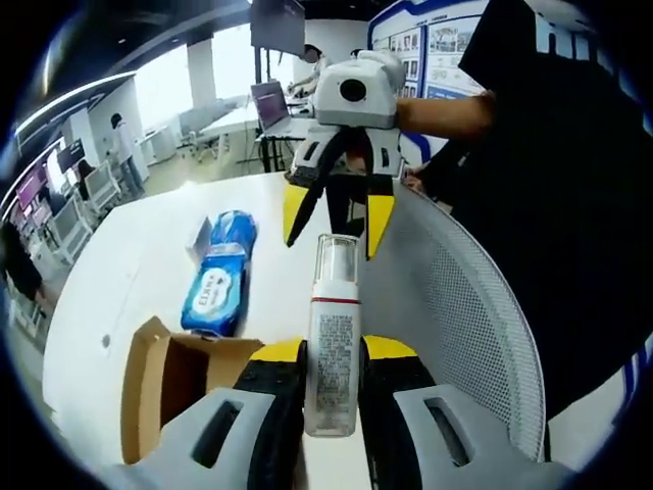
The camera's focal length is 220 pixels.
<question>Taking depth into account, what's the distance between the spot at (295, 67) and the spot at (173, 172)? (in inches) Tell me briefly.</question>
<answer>The distance is about 120.4 inches.</answer>
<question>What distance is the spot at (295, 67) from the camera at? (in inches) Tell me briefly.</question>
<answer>Somewhere near 125.9 inches.</answer>
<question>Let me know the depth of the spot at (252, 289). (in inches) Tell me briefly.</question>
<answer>Maybe 16.1 inches.</answer>
